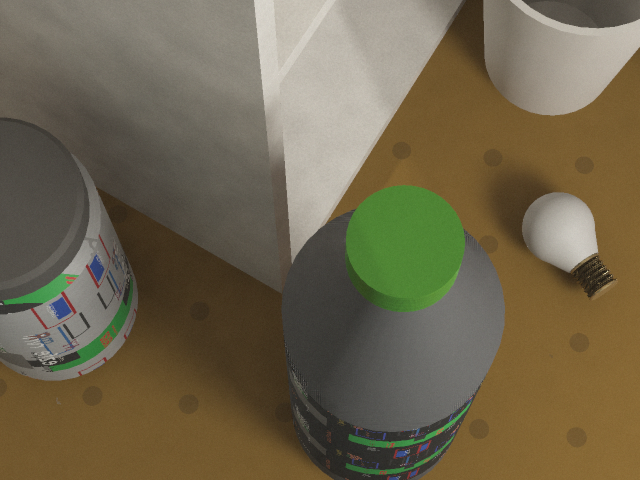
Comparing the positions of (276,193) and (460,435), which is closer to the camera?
(276,193)

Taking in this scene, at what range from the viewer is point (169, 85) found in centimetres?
41.2

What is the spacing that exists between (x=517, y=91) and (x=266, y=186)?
0.164 metres

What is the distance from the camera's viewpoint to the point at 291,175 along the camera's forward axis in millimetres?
568

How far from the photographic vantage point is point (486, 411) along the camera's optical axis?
1.790 ft

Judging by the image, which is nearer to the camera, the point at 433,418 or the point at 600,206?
the point at 433,418

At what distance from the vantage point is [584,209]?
1.790 ft

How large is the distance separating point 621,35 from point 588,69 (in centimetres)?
3.6

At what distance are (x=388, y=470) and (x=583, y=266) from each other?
120 mm

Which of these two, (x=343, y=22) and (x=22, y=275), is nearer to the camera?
(x=22, y=275)

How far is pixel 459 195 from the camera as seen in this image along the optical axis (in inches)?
22.60

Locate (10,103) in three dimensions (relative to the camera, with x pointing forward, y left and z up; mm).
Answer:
(534, 119, 53)

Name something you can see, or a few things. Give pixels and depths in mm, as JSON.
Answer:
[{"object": "bottle", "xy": [388, 335], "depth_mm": 372}]

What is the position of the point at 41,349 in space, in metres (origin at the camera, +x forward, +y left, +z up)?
(0.497, 0.100, -0.039)

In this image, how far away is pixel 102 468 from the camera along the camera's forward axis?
0.539 m

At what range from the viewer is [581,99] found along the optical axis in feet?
1.865

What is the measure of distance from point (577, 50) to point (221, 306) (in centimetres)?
17.3

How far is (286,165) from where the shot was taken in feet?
1.870
